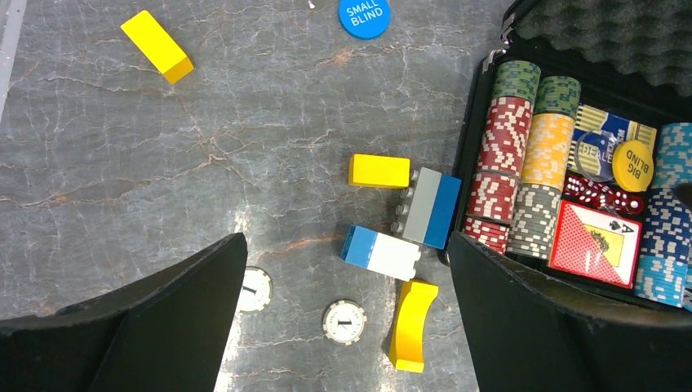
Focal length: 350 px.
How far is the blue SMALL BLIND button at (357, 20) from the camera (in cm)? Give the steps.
True size ~ 4.7 cm
Endpoints: (340, 20), (389, 20)
Size in the image = 389 - 340 = 49 px
Distance from the camera = focal length * true size / size in the image = 350 * 4.7 / 49 = 33.6 cm
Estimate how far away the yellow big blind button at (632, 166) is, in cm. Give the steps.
True size ~ 4.9 cm
Endpoints: (632, 140), (632, 191)
Size in the image = 191 - 140 = 51 px
Distance from the camera = focal length * true size / size in the image = 350 * 4.9 / 51 = 33.6 cm
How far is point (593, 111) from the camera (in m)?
0.343
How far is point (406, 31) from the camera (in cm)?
34.6
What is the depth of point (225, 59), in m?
0.316
